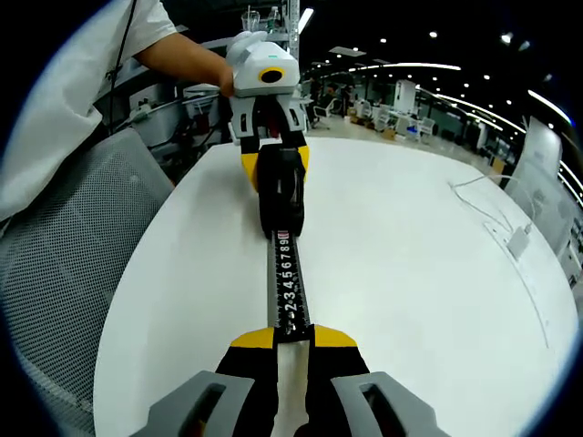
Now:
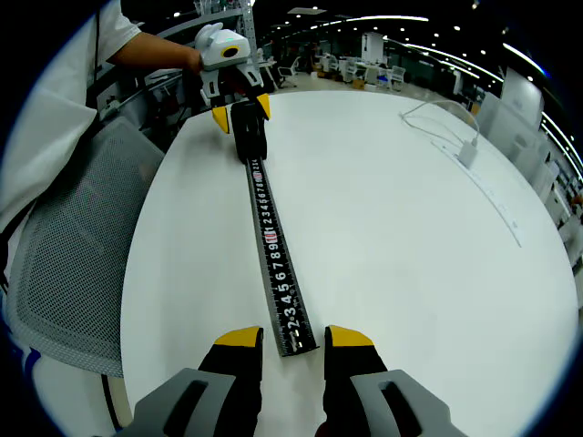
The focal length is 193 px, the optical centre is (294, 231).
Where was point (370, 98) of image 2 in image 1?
[413, 157]
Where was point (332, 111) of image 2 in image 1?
[377, 171]
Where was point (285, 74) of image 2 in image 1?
[320, 114]
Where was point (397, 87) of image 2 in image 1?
[425, 140]
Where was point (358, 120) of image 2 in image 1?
[406, 187]
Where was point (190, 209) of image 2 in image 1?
[183, 291]
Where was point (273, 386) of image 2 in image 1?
out of view
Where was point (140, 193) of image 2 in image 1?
[136, 230]
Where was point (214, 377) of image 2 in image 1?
on the gripper
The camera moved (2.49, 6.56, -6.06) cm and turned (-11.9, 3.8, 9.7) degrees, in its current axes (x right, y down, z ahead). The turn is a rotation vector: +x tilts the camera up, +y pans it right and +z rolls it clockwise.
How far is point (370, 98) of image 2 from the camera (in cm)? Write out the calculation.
Match in image 1: (413, 157)
Lens distortion: too large to triangulate
Estimated depth ≈ 47.1 cm
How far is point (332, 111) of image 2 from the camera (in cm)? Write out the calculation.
Match in image 1: (377, 171)
Lens distortion: too large to triangulate
Estimated depth ≈ 37.7 cm
